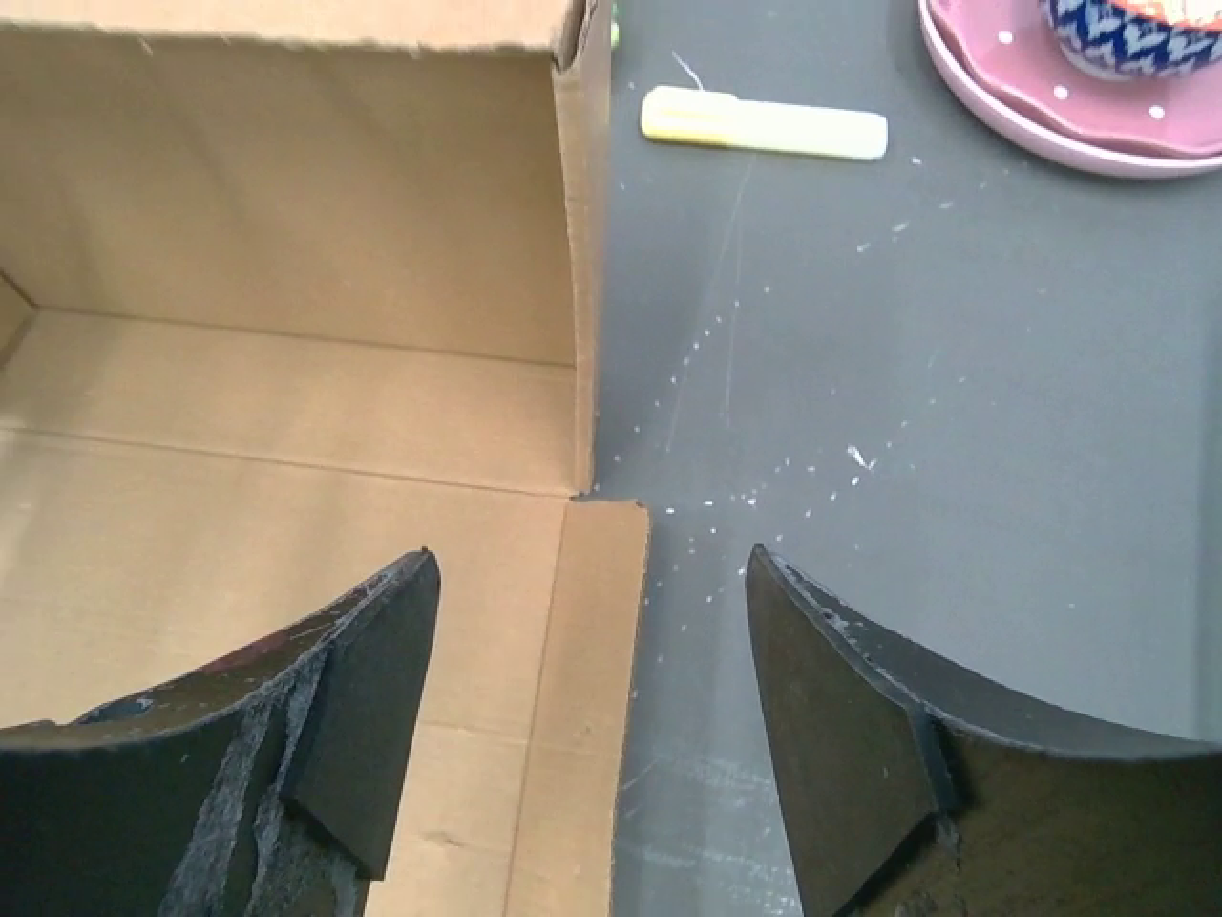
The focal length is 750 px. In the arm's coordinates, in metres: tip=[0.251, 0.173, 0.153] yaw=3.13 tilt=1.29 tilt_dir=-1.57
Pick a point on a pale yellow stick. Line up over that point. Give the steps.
Pale yellow stick: at (764, 125)
Spot straight below the gripper: (604, 673)
Gap right in the image ~ 0.075 m
Gap up in the image ~ 0.252 m
Image right, in the arm's axes = (cos(yaw), sin(yaw)) = (cos(3.13), sin(3.13)) = (-1.000, 0.012)
Image up, in the arm's axes = (-sin(yaw), cos(yaw)) = (-0.012, -1.000)
Move = gap right * image right + gap up * image up = 0.075 * (-1.000, 0.012) + 0.252 * (-0.012, -1.000) = (-0.078, -0.251) m
New position = tip + move = (0.251, 0.173) + (-0.078, -0.251) = (0.173, -0.078) m
Length of the move = sqrt((-0.078)**2 + (-0.251)**2) = 0.263 m
Already lined up (within 0.02 m)? 0.263 >= 0.02, so no
